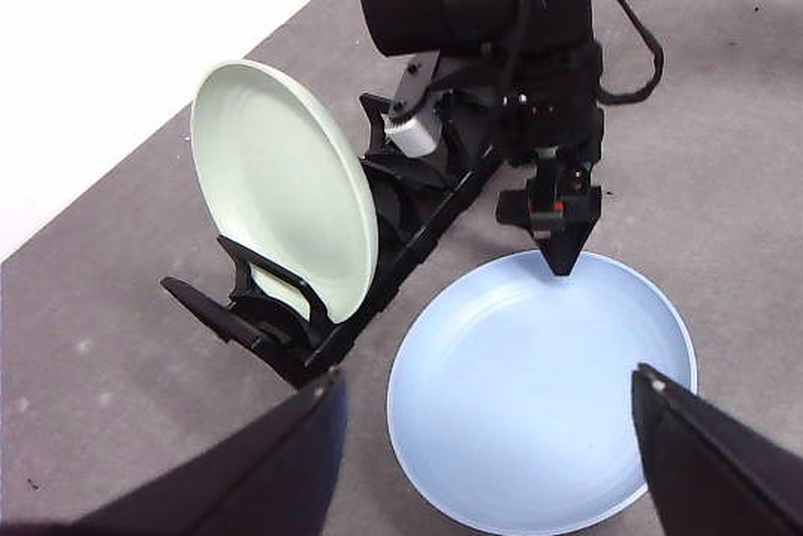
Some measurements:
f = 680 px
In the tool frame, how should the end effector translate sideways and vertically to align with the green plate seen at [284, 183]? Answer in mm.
It's 152 millimetres left and 57 millimetres down in the gripper's frame.
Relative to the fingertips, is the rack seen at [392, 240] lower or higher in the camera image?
In the camera image, the rack seen at [392, 240] appears higher than the fingertips.
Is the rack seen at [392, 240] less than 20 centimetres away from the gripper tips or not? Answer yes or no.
no
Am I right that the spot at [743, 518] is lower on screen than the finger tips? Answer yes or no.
Yes.
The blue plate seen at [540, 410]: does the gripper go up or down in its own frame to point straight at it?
For pointing at the blue plate seen at [540, 410], the required vertical shift in the gripper's own frame is down.
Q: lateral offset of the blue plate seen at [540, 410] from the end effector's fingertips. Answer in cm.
Just about 3.3 centimetres right.
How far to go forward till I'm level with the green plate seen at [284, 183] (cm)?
Approximately 37.5 centimetres.
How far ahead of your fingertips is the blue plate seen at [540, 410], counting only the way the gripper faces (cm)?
About 26.3 centimetres along the axis.
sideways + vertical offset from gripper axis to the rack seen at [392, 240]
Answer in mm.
The in-plane displacement from the gripper axis to the rack seen at [392, 240] amounts to 78 millimetres left and 110 millimetres down.
